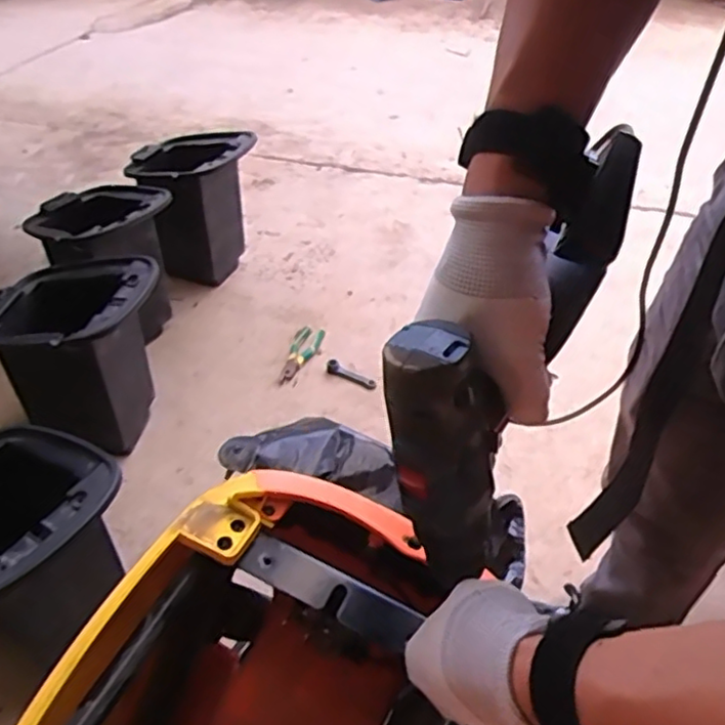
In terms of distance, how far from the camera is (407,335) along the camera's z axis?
1.077 ft

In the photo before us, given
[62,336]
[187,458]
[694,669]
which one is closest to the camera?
[694,669]

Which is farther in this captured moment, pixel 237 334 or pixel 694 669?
pixel 237 334

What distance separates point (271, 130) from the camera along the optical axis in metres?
2.657

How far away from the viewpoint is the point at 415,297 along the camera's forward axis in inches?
72.04

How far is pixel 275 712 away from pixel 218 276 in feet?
4.741

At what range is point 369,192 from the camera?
2.237m

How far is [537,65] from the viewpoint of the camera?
0.325 metres

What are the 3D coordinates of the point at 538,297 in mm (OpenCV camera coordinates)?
(90, -33, 340)

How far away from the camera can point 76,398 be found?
1.150 m

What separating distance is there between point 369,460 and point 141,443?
916 millimetres

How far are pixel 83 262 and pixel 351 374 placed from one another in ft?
2.037

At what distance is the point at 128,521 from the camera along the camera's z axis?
4.079 ft

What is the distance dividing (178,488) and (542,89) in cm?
116.3

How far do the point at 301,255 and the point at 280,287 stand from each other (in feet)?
0.598

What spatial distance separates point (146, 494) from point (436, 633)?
41.43 inches

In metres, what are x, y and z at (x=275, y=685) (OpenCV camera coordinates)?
(-0.074, 0.278, 0.570)

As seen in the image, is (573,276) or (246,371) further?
(246,371)

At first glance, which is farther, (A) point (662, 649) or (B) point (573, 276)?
(B) point (573, 276)

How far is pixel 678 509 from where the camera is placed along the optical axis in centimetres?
58.8

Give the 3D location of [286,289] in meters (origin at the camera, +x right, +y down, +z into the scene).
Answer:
(-0.208, -0.200, 1.809)

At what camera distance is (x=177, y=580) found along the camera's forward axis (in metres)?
0.467

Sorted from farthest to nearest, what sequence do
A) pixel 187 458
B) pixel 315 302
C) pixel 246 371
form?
pixel 315 302 > pixel 246 371 > pixel 187 458
